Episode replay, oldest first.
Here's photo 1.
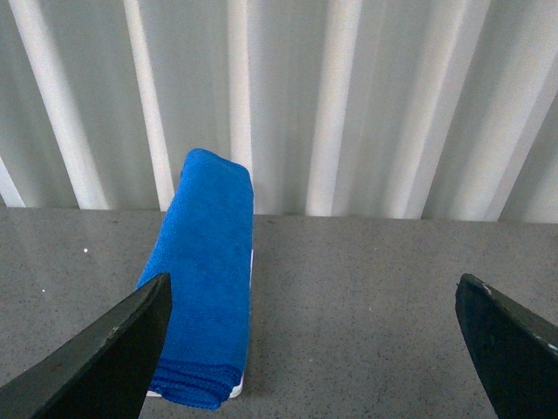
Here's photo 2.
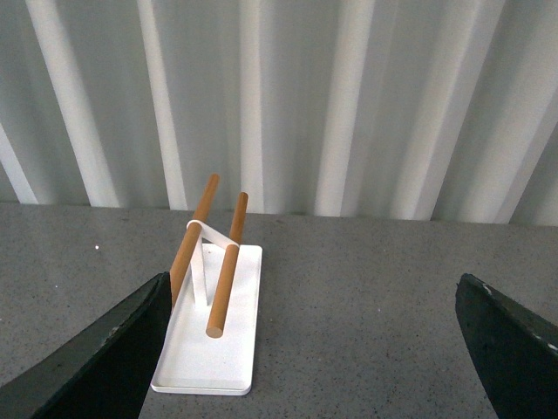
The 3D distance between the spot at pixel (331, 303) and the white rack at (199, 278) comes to 0.19 meters.
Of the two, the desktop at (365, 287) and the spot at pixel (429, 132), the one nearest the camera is the desktop at (365, 287).
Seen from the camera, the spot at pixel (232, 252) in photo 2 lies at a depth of 0.38 meters.
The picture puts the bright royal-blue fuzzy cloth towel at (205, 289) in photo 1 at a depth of 0.31 meters.
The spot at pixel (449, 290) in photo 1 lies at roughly 0.52 meters from the camera.
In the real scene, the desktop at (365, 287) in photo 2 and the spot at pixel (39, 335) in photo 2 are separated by 0.43 meters, point to point.
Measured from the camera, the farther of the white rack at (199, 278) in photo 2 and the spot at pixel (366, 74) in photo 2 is the spot at pixel (366, 74) in photo 2.
